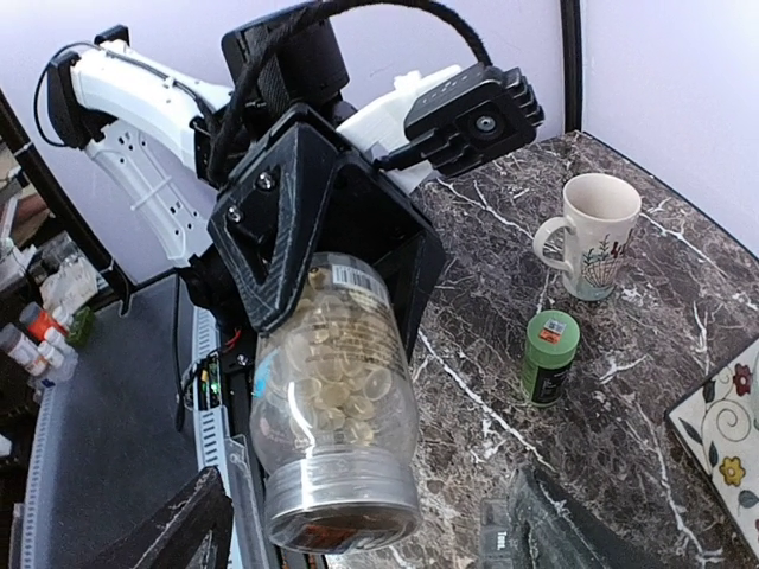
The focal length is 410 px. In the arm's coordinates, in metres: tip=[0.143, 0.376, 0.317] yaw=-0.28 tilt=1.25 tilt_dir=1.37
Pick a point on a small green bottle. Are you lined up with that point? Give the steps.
Small green bottle: pixel (552, 343)
Spot straight below the gripper: (369, 491)
Error right in the picture ≈ 0.117 m
Error up in the picture ≈ 0.168 m
Picture right, in the arm's axes = (cos(yaw), sin(yaw)) = (cos(-0.28), sin(-0.28)) = (0.961, -0.276)
Picture up, in the arm's axes = (-sin(yaw), cos(yaw)) = (0.276, 0.961)
Move = error right × picture right + error up × picture up = 0.117 × (0.961, -0.276) + 0.168 × (0.276, 0.961) = (0.159, 0.129) m
Goal = tip + move = (0.143, 0.376) + (0.159, 0.129) = (0.302, 0.505) m
Length of the move = √(0.159² + 0.129²) = 0.205 m
Lined up (within 0.02 m)? 0.205 ≥ 0.02, so no
